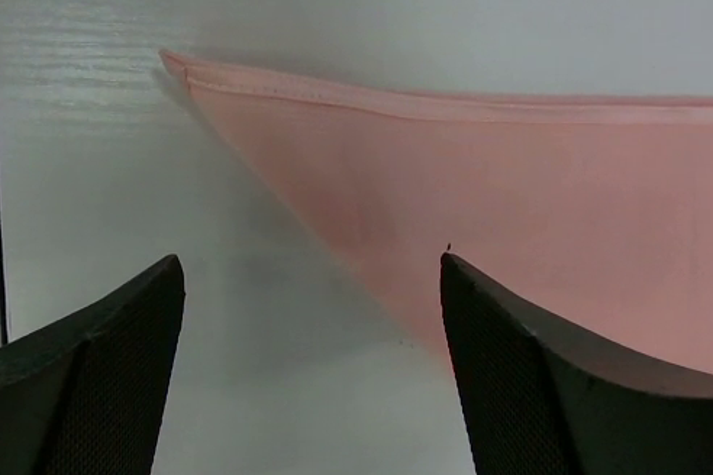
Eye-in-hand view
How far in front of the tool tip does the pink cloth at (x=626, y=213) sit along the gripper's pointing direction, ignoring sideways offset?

6.9 centimetres

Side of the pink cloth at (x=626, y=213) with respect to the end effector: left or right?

Right

